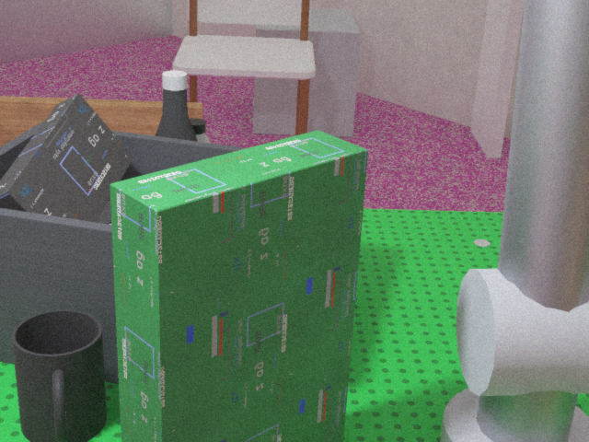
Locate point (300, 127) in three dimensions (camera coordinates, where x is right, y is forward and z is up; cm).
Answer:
(1.9, 278.6, 29.3)

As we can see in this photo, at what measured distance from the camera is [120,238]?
60.5 cm

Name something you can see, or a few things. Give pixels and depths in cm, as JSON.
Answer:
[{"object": "mug", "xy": [60, 376], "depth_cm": 75.6}]

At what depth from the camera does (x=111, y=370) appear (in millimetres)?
888

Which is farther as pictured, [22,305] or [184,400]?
[22,305]

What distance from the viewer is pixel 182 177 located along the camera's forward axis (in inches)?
24.11

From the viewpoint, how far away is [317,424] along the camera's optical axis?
0.760 m

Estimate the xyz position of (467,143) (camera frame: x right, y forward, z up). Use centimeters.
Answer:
(69.5, 356.2, 31.2)

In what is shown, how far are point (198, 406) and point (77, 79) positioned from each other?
3.681 m

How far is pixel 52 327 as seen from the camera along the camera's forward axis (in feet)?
2.732

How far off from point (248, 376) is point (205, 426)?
0.049 metres

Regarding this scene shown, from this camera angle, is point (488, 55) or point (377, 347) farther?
point (488, 55)

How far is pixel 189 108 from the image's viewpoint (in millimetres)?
2982

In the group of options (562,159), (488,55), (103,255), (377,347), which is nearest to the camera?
(562,159)

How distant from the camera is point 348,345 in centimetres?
75.1

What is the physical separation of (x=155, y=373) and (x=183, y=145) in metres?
0.472

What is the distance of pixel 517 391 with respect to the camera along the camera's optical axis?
0.740m

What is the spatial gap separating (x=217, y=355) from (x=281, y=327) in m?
0.061
